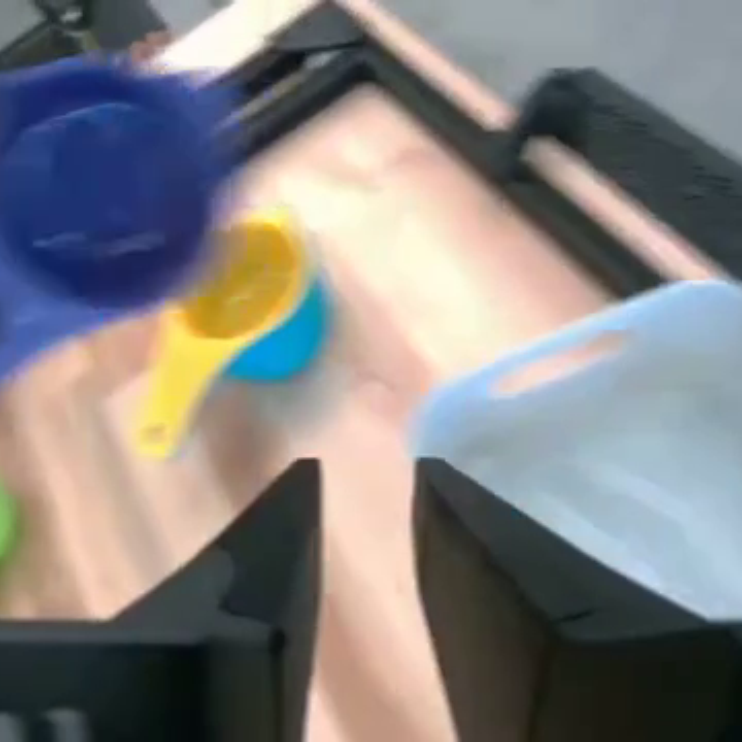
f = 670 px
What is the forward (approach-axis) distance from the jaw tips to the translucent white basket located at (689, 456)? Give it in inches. Approximately 7 in
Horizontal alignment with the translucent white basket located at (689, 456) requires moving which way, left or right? Right
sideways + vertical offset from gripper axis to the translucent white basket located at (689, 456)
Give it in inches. 6 in to the right / 3 in down
